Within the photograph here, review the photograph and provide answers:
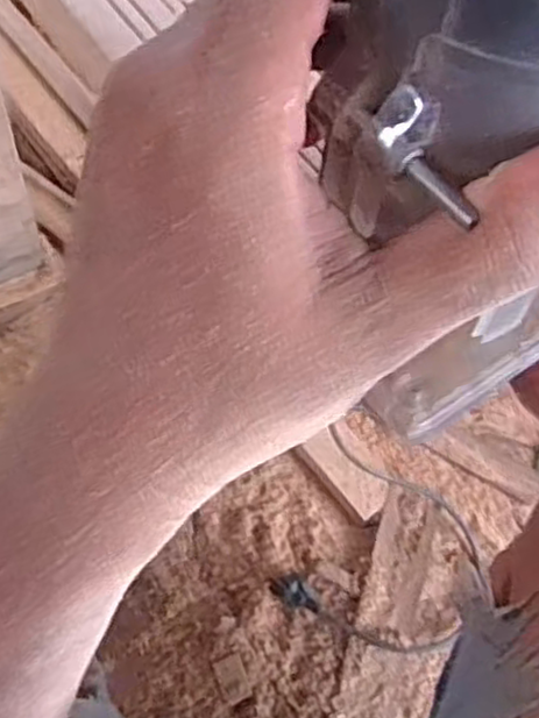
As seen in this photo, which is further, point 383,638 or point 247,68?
point 383,638

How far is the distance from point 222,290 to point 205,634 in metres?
0.854

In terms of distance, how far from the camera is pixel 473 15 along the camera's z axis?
0.496 feet

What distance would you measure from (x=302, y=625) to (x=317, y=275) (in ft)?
2.762

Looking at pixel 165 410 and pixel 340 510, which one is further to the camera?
pixel 340 510

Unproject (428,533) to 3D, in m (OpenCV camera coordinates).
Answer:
(0.193, 0.210, 1.002)

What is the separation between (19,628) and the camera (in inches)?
8.37

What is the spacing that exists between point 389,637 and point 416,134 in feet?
2.781

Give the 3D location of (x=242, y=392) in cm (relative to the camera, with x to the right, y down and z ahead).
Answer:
(-0.5, 0.7, 17.6)

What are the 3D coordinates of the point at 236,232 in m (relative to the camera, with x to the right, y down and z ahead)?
(-0.006, -0.025, 0.164)

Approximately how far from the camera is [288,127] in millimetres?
165

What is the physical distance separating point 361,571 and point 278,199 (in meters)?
0.864

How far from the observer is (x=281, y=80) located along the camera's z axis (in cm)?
16.2

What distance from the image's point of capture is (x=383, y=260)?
0.175 m

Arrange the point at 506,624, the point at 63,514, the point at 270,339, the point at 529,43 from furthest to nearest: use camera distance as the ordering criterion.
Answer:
the point at 506,624 → the point at 63,514 → the point at 270,339 → the point at 529,43

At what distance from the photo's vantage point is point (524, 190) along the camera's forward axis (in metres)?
0.163

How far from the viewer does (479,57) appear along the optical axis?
156 millimetres

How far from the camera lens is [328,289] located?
0.568 feet

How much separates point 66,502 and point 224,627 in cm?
80.9

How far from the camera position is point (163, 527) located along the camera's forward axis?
0.653ft

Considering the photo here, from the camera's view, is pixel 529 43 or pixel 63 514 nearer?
pixel 529 43

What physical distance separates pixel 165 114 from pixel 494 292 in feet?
0.247

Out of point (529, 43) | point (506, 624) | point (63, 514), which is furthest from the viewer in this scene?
point (506, 624)
